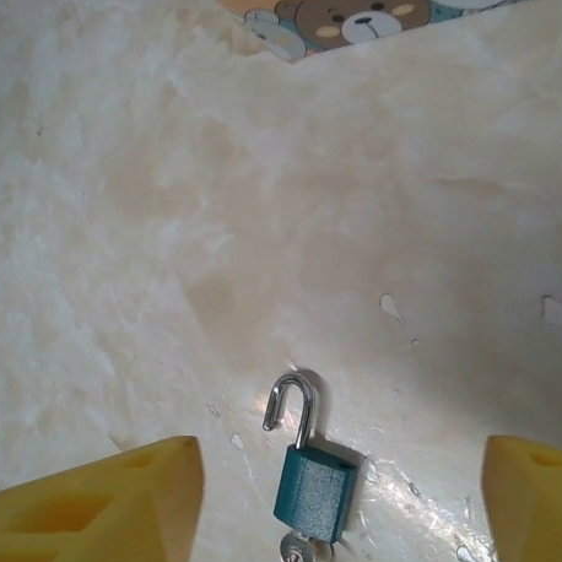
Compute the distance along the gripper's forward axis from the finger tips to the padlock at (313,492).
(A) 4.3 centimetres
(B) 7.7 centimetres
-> A
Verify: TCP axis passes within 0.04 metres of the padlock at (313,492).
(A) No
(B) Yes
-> A
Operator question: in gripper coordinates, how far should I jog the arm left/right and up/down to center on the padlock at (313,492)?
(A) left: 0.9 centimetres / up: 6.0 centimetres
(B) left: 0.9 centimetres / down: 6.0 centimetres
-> B
